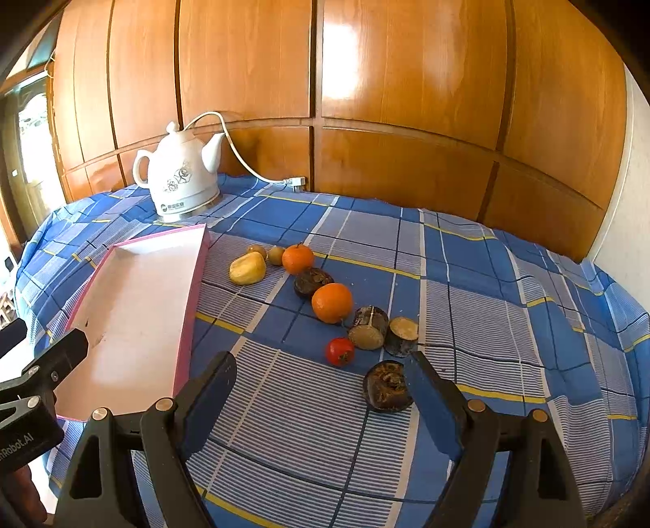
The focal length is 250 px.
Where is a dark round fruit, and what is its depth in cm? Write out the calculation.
Pixel: (310, 279)
Edge pixels: (296, 292), (324, 271)
Size in the image = √((324 - 296)² + (292 - 271)²) = 35 px
True size ≈ 4.0 cm
Depth = focal length · true size / size in the image = 250 · 4.0 / 35 = 28.6 cm
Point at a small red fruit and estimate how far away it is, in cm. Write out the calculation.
Pixel: (339, 351)
Edge pixels: (325, 351), (354, 351)
Size in the image = 354 - 325 = 29 px
True size ≈ 2.5 cm
Depth = focal length · true size / size in the image = 250 · 2.5 / 29 = 21.6 cm
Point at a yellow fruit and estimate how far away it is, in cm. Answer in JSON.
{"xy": [249, 268], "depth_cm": 28.5}
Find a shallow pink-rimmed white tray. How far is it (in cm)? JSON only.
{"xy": [134, 310], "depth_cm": 24.6}
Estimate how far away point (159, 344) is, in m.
0.216
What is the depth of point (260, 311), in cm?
26.5
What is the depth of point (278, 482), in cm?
13.7
